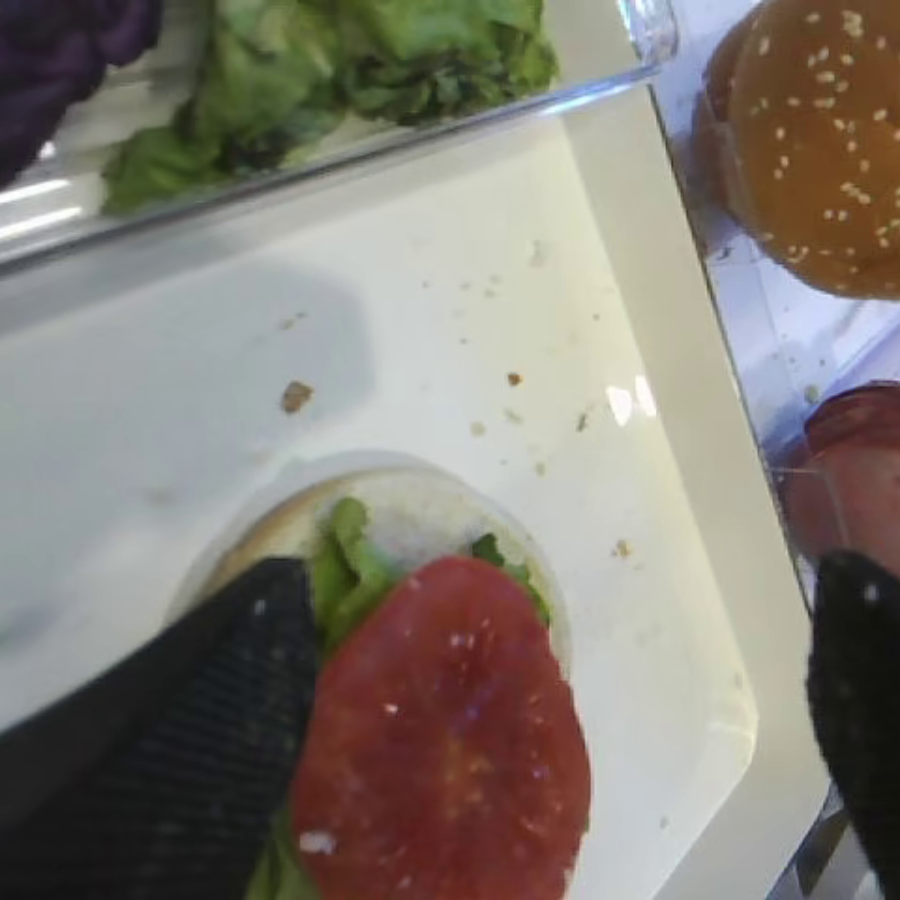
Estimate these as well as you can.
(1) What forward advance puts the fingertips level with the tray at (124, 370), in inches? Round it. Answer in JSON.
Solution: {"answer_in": 2}
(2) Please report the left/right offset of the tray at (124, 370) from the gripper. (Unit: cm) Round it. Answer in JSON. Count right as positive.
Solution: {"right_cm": -8}
